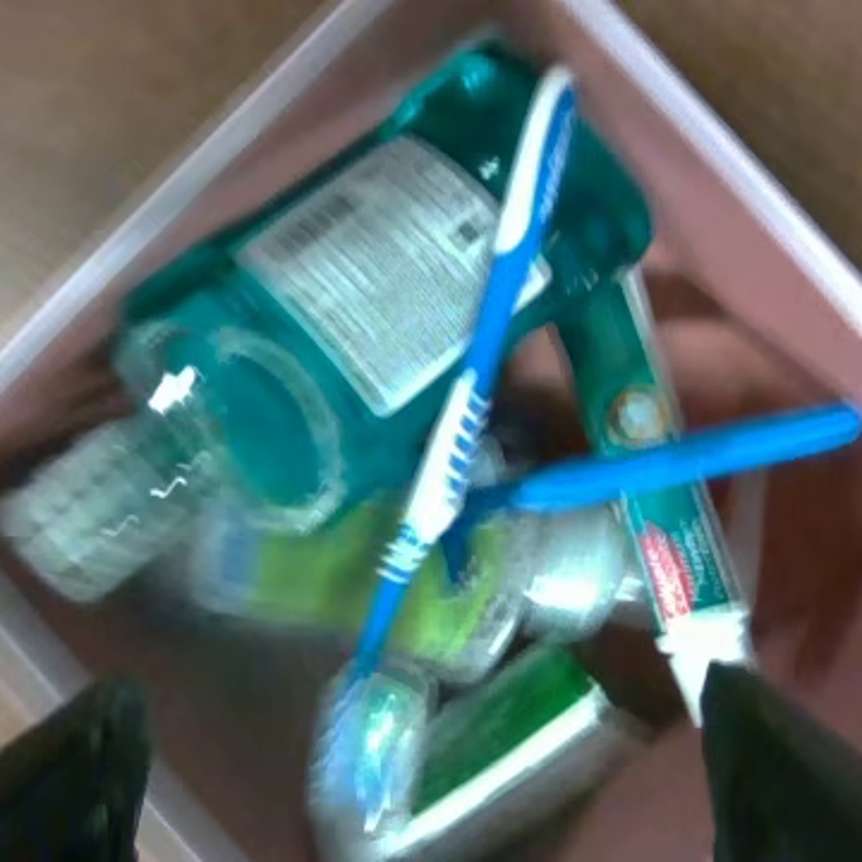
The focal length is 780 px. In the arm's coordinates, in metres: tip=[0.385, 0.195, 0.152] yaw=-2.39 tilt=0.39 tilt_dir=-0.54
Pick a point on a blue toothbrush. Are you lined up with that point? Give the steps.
Blue toothbrush: at (436, 501)
Spot straight below the gripper: (452, 542)
Offset right in the picture ≈ -0.003 m
Offset up in the picture ≈ 0.013 m
Picture right, in the arm's axes = (cos(yaw), sin(yaw)) = (cos(-2.39), sin(-2.39)) = (-0.731, -0.683)
Picture up, in the arm's axes = (-sin(yaw), cos(yaw)) = (0.683, -0.731)
Move = offset right × picture right + offset up × picture up = -0.003 × (-0.731, -0.683) + 0.013 × (0.683, -0.731) = (0.011, -0.007) m
Goal = tip + move = (0.385, 0.195) + (0.011, -0.007) = (0.396, 0.188) m
Distance to move = √(0.011² + (-0.007)²) = 0.013 m
Lined up (within 0.02 m)? 0.013 < 0.02, so yes
